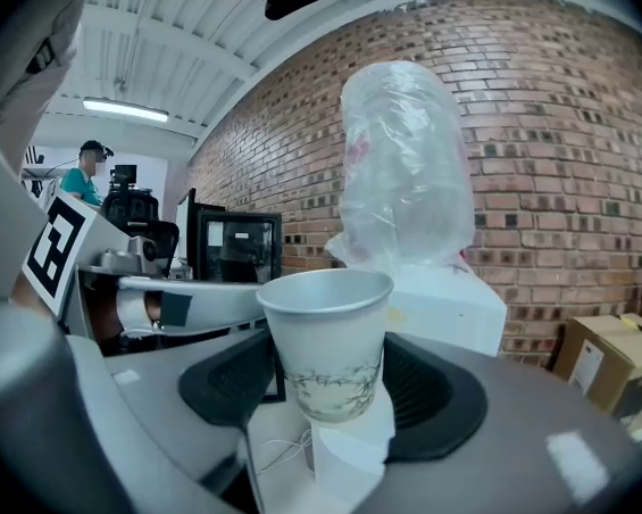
### nearer the camera? the spot at (175, 202) or the spot at (455, 274)
The spot at (455, 274)

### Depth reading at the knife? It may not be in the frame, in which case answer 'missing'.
missing

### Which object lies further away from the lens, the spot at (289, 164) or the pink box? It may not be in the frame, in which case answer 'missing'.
missing

### Locate the cup and estimate the distance from the camera (centimeters). It may not be in the frame, in which case answer 'missing'.
(325, 345), 6.5 centimeters

